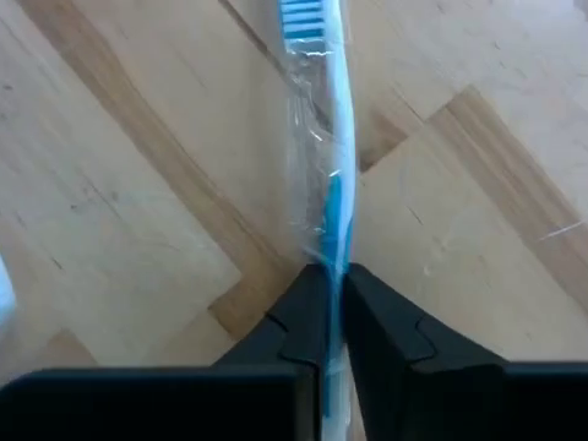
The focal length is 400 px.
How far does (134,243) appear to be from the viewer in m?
0.106

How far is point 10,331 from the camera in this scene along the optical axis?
0.338ft

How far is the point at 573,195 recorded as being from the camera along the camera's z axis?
0.378 feet

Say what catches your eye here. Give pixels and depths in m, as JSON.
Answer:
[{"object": "worktop", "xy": [502, 184], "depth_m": 0.114}, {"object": "blue toothbrush", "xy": [343, 137], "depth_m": 0.110}]

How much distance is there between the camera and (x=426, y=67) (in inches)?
4.48

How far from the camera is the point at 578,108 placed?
11.7cm

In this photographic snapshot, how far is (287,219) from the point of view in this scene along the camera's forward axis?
10.9 cm

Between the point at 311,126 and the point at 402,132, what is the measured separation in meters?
0.026

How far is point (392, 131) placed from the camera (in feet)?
0.368

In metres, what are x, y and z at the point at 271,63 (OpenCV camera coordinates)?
(-0.006, -0.044, 0.111)

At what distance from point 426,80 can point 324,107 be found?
3.1cm

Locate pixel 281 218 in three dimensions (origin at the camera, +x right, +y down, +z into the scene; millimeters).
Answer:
(-3, -1, 109)

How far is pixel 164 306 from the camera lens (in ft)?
0.348

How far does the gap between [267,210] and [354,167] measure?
27mm

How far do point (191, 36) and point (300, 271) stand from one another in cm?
7.1
